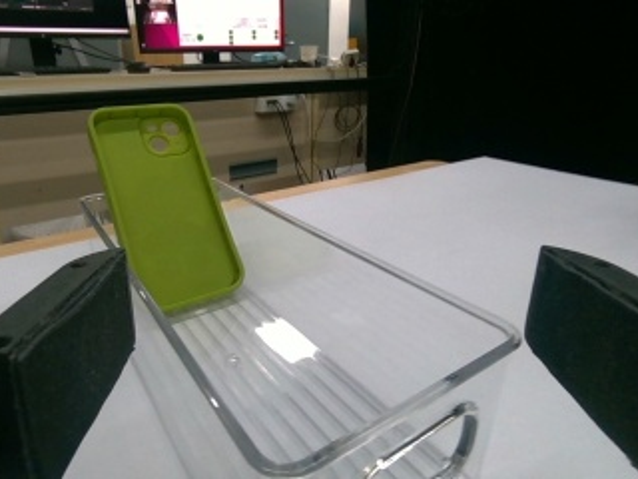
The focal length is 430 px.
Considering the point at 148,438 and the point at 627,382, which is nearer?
the point at 627,382

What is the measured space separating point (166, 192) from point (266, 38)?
173.0 centimetres

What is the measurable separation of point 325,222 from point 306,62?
5.012 ft

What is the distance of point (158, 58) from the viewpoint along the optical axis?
176.2cm

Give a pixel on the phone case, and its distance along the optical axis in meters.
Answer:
(166, 210), 0.301 meters

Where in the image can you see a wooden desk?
[158, 84]

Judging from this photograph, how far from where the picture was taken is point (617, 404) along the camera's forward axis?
7.5cm

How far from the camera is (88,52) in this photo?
180.6 centimetres

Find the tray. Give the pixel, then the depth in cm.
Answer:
(415,300), 18.2 cm

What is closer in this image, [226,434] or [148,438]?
[226,434]

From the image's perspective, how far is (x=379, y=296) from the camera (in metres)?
0.20

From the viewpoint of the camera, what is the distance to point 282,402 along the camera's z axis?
0.714 feet

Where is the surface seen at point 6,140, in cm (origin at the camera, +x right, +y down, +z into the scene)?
(-89.5, -28.3, 115.9)

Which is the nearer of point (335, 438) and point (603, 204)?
point (335, 438)

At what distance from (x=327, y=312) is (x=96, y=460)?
0.13m

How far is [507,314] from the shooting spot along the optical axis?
0.30 metres

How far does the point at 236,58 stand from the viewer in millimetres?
1848

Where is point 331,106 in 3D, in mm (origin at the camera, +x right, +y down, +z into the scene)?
(48, -541, 1774)

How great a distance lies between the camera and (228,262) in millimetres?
311

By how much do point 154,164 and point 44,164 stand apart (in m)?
1.19
